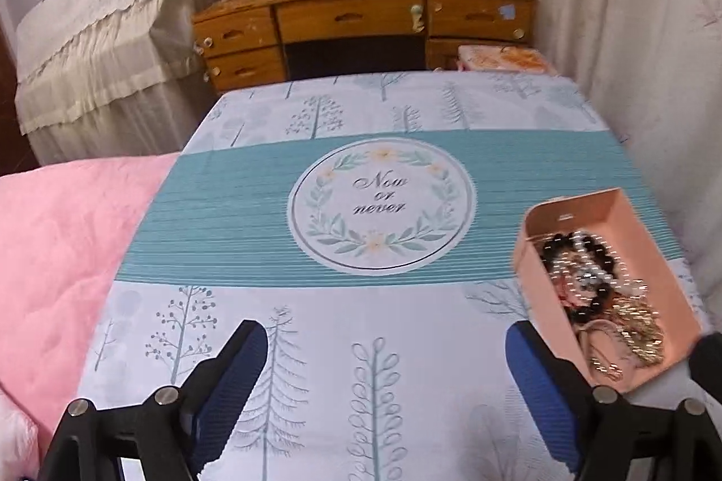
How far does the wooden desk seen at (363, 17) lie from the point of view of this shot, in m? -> 0.985 m
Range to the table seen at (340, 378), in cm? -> 25.4 cm
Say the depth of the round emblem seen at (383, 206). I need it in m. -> 0.371 m
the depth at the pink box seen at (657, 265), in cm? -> 25.1 cm
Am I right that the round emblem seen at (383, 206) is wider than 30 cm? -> No
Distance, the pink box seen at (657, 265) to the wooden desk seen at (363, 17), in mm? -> 1075 mm
